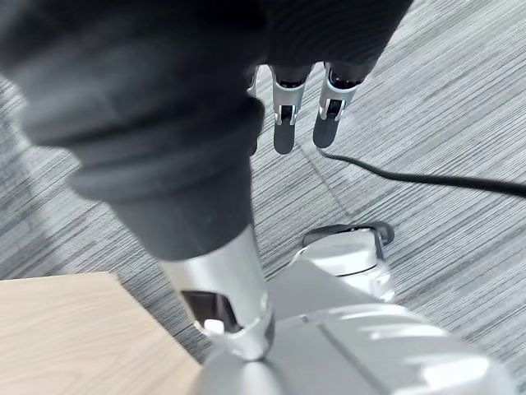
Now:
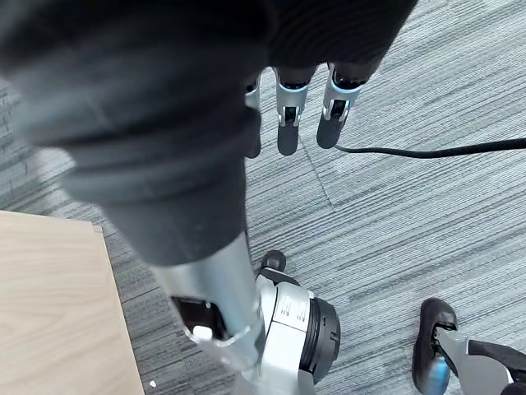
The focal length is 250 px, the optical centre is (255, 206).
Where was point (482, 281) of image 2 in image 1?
[521, 269]
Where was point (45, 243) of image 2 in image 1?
[62, 304]
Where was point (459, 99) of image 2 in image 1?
[456, 90]
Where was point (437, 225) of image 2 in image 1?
[463, 219]
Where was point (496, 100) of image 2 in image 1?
[494, 86]
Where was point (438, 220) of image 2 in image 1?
[462, 214]
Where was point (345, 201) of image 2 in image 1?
[362, 208]
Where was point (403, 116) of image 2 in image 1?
[404, 115]
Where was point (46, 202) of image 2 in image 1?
[56, 257]
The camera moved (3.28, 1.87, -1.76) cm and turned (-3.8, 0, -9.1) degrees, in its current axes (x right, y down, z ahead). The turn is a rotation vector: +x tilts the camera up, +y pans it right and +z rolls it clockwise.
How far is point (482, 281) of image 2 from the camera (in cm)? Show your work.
Same point in image 1: (521, 269)
Lens distortion: too large to triangulate
Depth by eye ≈ 52.2 cm
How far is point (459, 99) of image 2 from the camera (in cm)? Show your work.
Same point in image 1: (456, 90)
Lens distortion: small
With the camera's turn undone = (456, 90) rotated by (3.8, 0, 9.1) degrees = (480, 104)
Parallax in x = 480 - 459 = 21 px
Pixels from centre = 480 - 255 = 225 px
Depth = (focal length × move right - pixels from centre × move ahead) / parallax = (250 × 3.28 - 225 × (-1.76)) / 21 = (820 - (-396)) / 21 = 1216 / 21 = 57.9 cm
